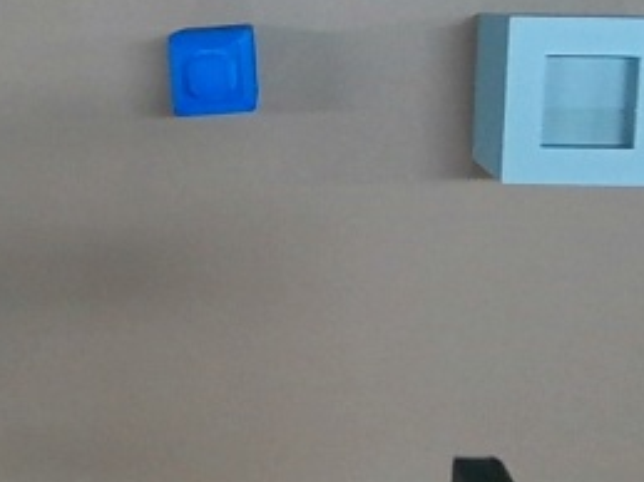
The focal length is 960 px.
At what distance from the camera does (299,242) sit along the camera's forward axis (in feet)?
2.008

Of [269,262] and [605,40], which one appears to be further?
[269,262]

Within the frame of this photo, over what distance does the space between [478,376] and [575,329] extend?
0.224ft

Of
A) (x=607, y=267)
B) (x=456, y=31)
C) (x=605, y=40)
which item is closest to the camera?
(x=605, y=40)

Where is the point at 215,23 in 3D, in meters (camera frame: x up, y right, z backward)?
(0.133, -0.065, -0.573)

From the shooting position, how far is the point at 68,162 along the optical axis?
591 millimetres

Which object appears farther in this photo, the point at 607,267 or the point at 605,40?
the point at 607,267

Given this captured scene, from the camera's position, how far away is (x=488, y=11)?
58.1cm

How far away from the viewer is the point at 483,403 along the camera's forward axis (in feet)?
2.118

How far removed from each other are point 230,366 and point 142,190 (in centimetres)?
12.8

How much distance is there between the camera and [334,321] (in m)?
0.626

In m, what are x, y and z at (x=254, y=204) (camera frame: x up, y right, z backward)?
(0.023, -0.043, -0.604)

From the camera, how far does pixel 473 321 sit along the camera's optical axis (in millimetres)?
631

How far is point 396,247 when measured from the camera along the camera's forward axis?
616 millimetres

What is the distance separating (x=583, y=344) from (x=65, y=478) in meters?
0.348

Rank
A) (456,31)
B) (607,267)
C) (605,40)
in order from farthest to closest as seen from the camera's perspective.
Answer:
(607,267) > (456,31) > (605,40)

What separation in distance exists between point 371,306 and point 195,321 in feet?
0.371

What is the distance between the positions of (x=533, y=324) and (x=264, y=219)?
0.602ft

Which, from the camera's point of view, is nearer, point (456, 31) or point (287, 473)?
point (456, 31)

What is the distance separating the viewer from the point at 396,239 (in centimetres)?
61.5

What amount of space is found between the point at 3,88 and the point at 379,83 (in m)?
0.233

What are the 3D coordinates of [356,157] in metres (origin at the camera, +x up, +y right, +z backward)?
(0.053, 0.021, -0.600)

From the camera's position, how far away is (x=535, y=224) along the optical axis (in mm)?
616
